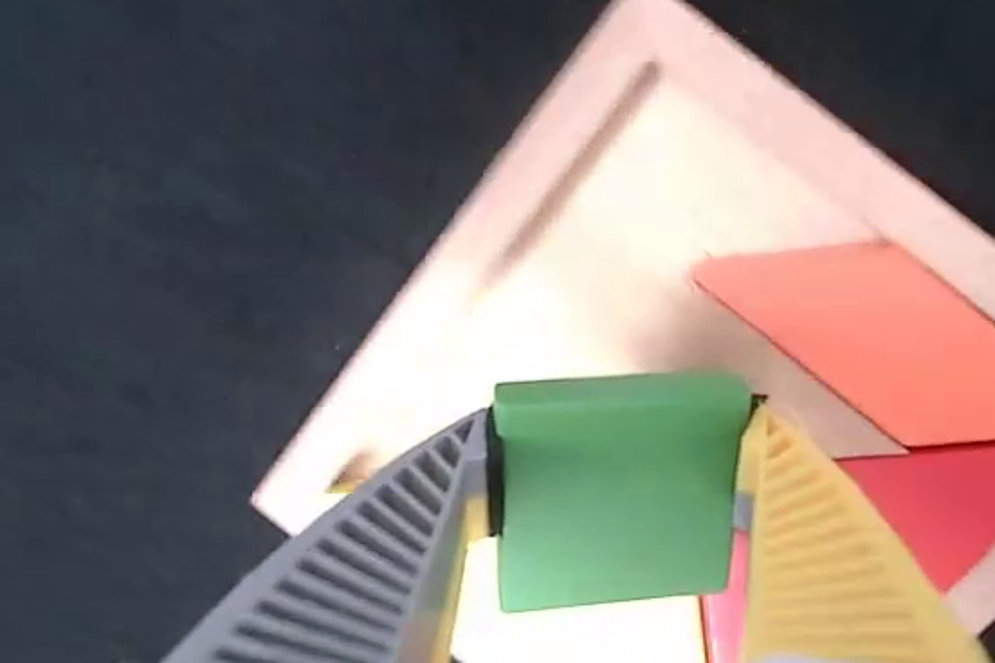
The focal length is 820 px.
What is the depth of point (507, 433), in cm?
12.2
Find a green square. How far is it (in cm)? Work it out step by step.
Pixel: (619, 463)
Opposite edges: (619, 376), (630, 599)
Apparent span = √((630 - 619)² + (599 - 376)²) = 223 px
Actual span ≈ 3.7 cm
Depth = focal length × actual span / apparent span = 820 × 3.7 / 223 = 13.6 cm
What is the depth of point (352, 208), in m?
0.148
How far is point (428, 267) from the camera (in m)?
0.146
